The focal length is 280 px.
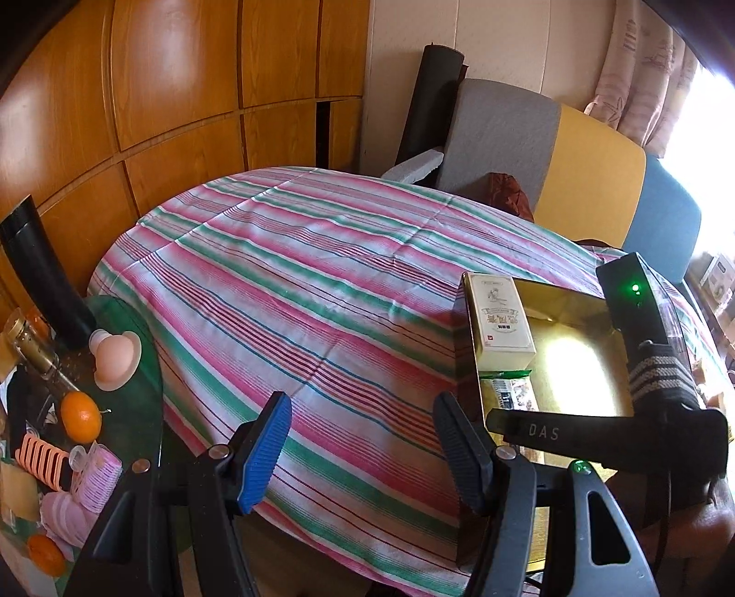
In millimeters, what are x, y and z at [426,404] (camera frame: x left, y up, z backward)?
(-56, -72, -231)

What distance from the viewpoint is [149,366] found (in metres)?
0.237

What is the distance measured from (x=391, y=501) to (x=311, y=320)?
0.191 m

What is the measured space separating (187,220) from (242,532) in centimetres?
52.0

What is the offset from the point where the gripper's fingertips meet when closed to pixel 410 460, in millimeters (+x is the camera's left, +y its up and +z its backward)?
(-38, -73, -65)

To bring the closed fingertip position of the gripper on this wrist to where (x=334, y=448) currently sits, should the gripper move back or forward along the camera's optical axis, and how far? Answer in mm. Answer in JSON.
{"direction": "forward", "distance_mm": 70}

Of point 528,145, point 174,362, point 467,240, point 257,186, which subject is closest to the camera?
point 174,362

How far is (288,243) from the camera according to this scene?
1.270 ft

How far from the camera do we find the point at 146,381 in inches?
8.84

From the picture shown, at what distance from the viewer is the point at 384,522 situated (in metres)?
0.163

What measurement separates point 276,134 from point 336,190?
0.516 metres

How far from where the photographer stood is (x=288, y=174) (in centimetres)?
58.8

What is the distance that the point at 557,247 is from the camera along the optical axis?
428 millimetres

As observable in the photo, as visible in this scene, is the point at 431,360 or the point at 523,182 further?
the point at 523,182

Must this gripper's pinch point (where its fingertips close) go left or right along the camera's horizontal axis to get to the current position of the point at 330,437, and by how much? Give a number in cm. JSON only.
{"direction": "left", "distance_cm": 2.4}

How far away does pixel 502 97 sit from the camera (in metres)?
0.667

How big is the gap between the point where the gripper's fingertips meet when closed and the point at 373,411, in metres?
0.101

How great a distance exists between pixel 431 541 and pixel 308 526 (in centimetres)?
8.9

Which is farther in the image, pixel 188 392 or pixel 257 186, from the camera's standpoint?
pixel 257 186

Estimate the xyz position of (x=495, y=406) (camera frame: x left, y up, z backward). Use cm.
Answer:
(-10.4, -6.6, -19.4)

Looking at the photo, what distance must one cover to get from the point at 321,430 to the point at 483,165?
1.010 m

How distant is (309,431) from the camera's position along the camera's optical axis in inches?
8.20

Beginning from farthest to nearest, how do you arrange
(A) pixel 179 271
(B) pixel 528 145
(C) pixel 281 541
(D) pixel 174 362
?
(B) pixel 528 145 > (A) pixel 179 271 > (D) pixel 174 362 > (C) pixel 281 541

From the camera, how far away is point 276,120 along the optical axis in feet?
2.449

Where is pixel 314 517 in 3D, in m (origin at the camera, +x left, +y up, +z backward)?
(0.033, -0.141, -0.164)

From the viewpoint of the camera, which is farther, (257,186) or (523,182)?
(523,182)

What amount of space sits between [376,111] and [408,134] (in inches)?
12.66
